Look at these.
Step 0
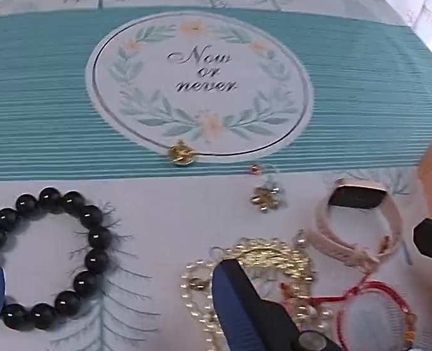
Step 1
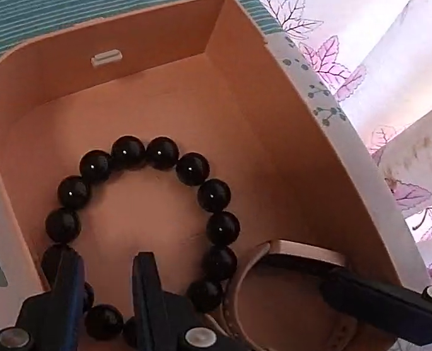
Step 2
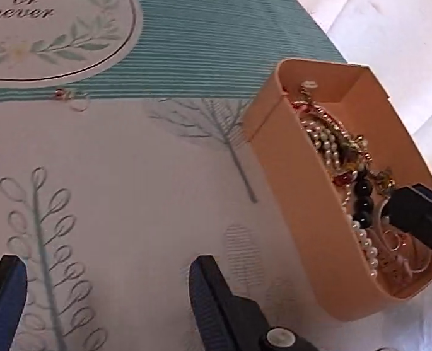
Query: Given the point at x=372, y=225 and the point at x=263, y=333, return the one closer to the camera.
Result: That's the point at x=263, y=333.
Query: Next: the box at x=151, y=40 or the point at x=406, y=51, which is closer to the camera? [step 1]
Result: It looks like the box at x=151, y=40 is nearer.
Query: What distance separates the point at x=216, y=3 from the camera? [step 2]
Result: Close to 14 inches.
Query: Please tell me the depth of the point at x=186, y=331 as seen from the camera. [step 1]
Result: I'd estimate 3 inches.
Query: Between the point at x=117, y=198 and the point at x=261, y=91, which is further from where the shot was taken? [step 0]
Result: My answer is the point at x=261, y=91.
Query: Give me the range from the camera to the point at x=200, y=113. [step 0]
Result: About 12 inches from the camera.
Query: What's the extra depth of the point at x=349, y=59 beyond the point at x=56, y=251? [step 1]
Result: Close to 12 inches.
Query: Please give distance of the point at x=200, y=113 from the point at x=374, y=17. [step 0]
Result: I get 13 inches.
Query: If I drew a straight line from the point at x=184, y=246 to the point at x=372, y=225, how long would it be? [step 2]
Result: It comes to 6 inches.
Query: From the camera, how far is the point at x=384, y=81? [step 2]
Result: It's roughly 21 inches from the lens.
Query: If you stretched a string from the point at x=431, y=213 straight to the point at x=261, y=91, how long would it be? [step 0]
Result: They're about 7 inches apart.
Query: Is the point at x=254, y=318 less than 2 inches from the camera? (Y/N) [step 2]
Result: N
